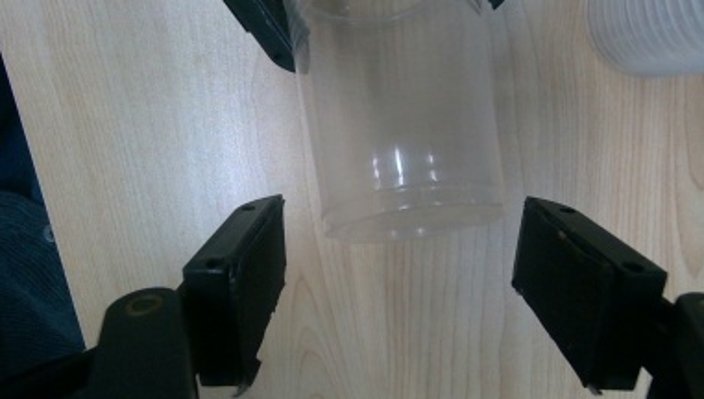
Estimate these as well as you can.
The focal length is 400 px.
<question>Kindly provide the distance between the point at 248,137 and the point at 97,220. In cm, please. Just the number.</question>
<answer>9.4</answer>
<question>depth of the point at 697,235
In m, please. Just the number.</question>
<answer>0.218</answer>
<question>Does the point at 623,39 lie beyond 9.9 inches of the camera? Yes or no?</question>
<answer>No</answer>
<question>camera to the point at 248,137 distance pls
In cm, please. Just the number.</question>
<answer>20.4</answer>
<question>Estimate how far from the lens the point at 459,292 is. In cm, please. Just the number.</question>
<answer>22.5</answer>
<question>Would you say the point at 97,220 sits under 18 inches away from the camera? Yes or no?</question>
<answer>Yes</answer>
